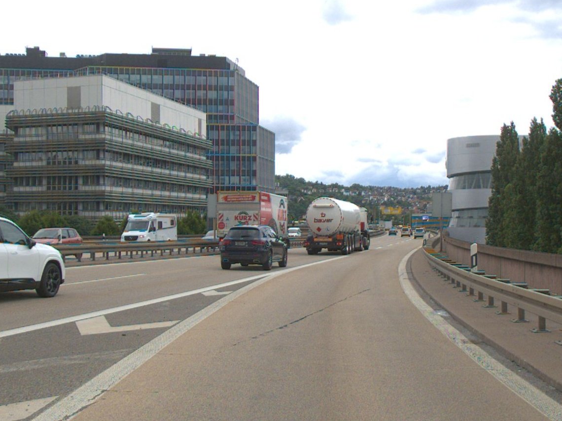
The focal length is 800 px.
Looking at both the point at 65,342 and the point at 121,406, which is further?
the point at 65,342

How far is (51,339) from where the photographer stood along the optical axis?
1088 centimetres

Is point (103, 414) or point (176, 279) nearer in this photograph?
point (103, 414)

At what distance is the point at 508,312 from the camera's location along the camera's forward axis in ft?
47.8

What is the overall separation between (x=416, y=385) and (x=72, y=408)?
3.53 meters

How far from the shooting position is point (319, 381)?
8343 millimetres

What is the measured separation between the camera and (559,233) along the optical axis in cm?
7538

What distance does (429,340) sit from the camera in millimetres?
11661

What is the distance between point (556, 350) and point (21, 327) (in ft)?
25.4

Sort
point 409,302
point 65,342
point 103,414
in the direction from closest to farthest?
point 103,414 → point 65,342 → point 409,302

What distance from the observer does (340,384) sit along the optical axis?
8.12 meters

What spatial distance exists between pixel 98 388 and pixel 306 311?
26.6 feet

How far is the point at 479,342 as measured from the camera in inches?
459

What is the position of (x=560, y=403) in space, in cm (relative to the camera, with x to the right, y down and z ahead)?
(264, 174, 749)

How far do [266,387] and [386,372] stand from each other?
5.77 feet

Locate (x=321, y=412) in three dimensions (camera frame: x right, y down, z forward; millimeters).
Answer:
(352, 1668, 6840)

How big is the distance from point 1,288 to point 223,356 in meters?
7.44

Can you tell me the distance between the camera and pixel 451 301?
1728 centimetres

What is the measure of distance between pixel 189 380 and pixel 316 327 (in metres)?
4.98

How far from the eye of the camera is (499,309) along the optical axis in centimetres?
1526

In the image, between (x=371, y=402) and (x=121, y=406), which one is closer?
(x=121, y=406)

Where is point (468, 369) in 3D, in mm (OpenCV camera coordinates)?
(2168, 1760, 9204)

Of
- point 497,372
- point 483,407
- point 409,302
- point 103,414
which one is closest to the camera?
point 103,414
